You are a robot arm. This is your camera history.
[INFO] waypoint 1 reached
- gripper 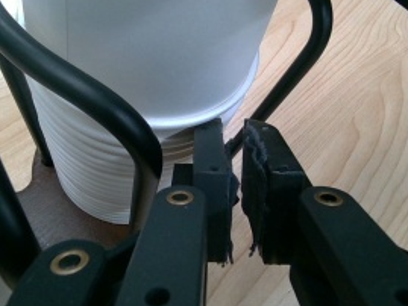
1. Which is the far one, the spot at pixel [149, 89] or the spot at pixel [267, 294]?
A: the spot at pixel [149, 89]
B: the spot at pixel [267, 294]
B
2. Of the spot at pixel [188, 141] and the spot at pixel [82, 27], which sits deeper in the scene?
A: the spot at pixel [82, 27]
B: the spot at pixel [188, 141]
B
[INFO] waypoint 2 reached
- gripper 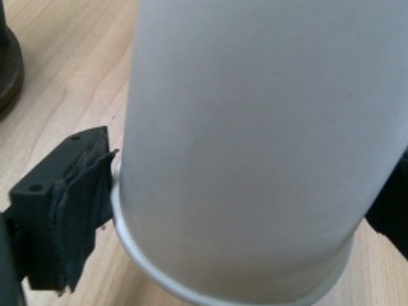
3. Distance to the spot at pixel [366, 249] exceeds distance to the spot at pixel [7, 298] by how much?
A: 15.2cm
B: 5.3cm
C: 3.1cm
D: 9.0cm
A
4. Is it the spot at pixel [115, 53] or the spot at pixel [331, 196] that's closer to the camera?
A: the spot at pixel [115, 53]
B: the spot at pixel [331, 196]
B
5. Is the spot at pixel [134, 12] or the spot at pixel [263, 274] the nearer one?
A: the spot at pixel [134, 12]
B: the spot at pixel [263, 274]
B
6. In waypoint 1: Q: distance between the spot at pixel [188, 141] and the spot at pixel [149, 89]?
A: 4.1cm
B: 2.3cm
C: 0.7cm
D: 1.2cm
B
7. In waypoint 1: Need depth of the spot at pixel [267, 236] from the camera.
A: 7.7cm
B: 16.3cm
A
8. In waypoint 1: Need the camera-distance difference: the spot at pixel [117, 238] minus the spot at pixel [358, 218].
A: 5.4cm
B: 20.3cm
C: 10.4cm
C
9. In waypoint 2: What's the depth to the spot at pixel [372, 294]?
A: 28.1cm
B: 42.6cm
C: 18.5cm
C
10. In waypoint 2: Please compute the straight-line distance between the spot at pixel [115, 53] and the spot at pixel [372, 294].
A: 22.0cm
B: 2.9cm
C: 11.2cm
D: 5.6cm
A
